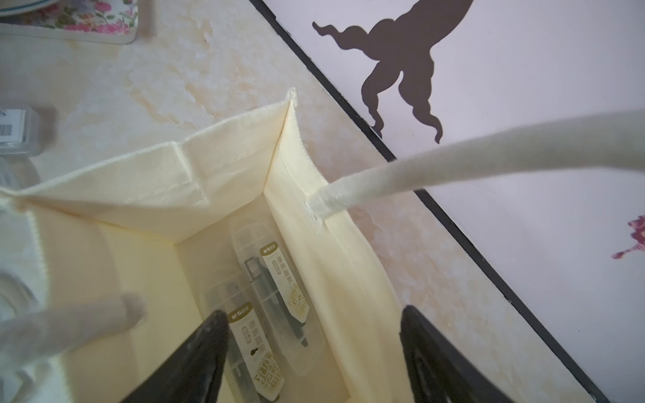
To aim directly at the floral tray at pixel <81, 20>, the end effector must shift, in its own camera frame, up.
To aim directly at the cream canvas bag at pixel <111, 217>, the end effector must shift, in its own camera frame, up.
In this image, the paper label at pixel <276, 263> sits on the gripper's left.
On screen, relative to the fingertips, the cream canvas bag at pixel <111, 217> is higher.
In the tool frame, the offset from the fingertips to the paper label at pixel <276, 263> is 0.04 meters to the left, 0.07 meters down and 0.11 meters forward.
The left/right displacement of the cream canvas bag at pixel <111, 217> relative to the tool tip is 0.10 meters to the left.
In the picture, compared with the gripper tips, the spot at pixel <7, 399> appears lower.
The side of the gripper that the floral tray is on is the left.
